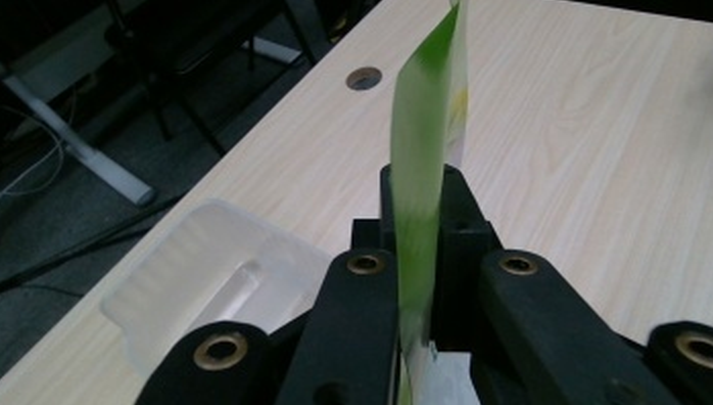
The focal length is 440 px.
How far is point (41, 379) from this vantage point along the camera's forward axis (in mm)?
434

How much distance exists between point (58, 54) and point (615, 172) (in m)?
1.689

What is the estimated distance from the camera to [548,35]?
56.2 centimetres

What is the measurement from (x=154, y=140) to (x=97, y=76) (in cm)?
53.1

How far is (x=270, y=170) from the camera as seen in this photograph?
20.82 inches

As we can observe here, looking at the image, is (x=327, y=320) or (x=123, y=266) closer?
(x=327, y=320)

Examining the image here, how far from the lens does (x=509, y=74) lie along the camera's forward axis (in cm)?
53.4

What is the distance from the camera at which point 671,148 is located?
42.0cm

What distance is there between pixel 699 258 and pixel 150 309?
18.60 inches

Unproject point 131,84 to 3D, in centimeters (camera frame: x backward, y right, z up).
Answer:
(-196.0, -97.0, 51.0)

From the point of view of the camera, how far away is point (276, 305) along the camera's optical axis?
0.419 meters

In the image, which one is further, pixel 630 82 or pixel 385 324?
pixel 630 82

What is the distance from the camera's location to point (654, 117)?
44.7 cm

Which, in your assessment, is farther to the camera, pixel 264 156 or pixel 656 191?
pixel 264 156

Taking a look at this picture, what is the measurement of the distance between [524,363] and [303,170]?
1.536 feet

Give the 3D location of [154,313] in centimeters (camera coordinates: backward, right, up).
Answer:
(-40.2, -17.8, -9.8)

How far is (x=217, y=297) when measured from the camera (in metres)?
0.438
